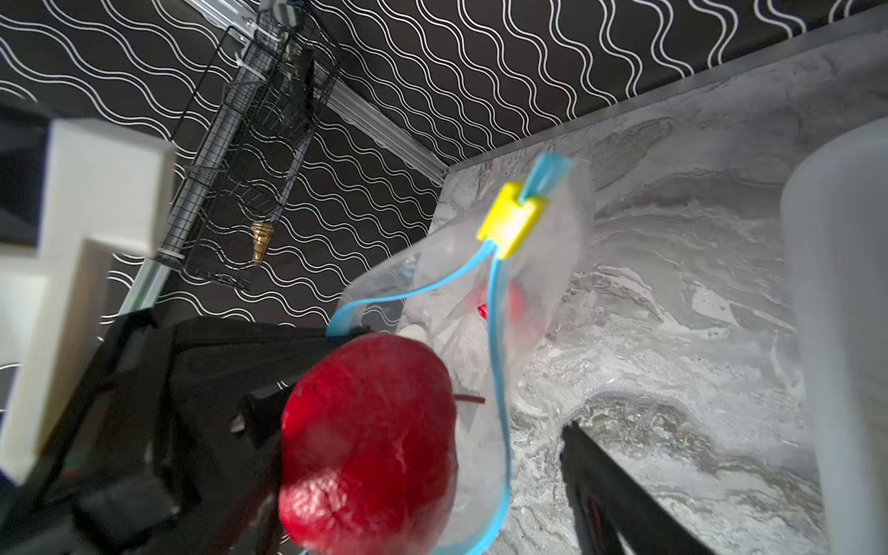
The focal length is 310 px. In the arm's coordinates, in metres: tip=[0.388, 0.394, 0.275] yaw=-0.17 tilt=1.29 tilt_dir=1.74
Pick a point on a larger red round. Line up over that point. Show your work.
Larger red round: pixel (370, 447)
Where the gripper would land: (424, 446)
Error right in the picture ≈ 0.002 m
Error up in the picture ≈ -0.003 m
Picture right, in the arm's axes = (cos(yaw), sin(yaw)) = (cos(-0.17), sin(-0.17)) = (0.986, -0.169)
Picture up, in the arm's axes = (-sin(yaw), cos(yaw)) = (0.169, 0.986)
Move = error right * picture right + error up * picture up = 0.002 * (0.986, -0.169) + (-0.003) * (0.169, 0.986) = (0.001, -0.003) m
Goal = tip + move = (0.388, 0.394) + (0.001, -0.003) = (0.389, 0.391) m
Distance to move = sqrt(0.001^2 + (-0.003)^2) = 0.003 m
Lined up to begin with (within 0.02 m)? 0.003 < 0.02, so yes
